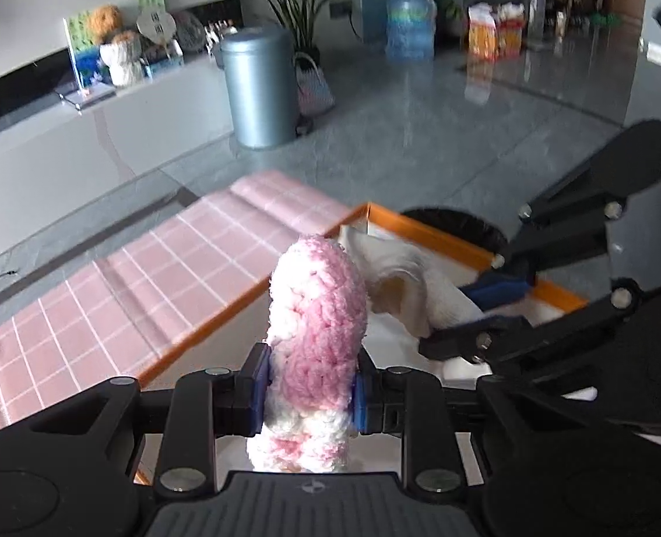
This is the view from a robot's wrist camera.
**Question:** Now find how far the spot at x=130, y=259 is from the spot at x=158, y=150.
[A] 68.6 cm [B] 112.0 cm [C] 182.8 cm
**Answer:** B

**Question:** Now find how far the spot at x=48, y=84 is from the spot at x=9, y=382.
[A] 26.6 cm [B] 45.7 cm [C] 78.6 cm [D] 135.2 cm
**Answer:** D

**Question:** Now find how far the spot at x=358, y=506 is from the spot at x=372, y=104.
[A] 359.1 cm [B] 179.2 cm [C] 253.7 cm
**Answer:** B

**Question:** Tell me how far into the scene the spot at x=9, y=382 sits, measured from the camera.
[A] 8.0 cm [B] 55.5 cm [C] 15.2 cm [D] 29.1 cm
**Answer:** D

